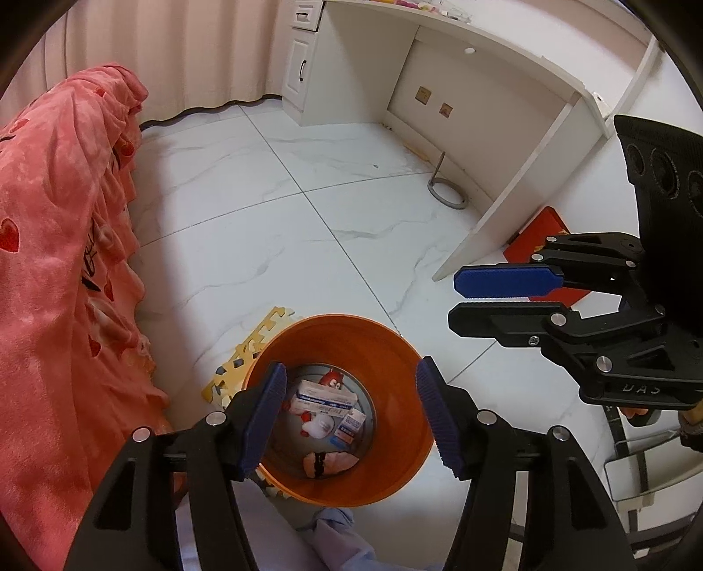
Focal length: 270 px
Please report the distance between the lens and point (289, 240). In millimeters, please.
800 millimeters.
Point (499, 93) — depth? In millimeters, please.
775 millimeters.
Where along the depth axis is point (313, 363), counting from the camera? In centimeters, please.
51.3 centimeters.
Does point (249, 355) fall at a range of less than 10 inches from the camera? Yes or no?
No.
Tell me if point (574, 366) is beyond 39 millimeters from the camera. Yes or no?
Yes.
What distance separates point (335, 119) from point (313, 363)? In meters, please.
1.316 meters.
